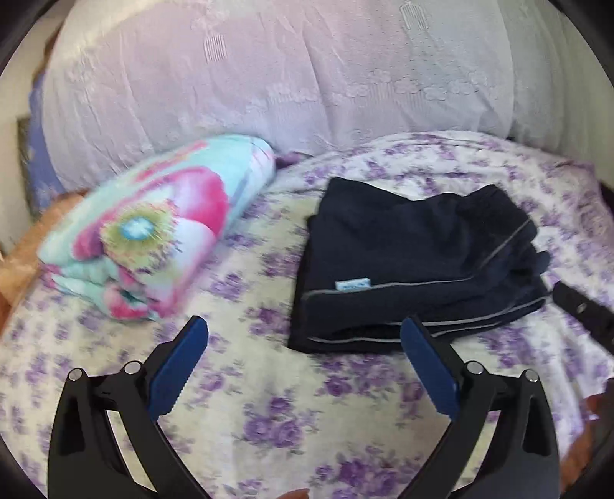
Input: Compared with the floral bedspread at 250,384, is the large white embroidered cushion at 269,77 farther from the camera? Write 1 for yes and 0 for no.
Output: 1
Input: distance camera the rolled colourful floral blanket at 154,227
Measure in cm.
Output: 20.4 cm
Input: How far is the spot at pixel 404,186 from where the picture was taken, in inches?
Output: 14.8 in
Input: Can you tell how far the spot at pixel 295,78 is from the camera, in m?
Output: 0.398 m
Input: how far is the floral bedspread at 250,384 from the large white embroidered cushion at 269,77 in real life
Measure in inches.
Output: 21.1 in
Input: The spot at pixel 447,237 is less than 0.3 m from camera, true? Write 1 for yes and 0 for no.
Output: 1
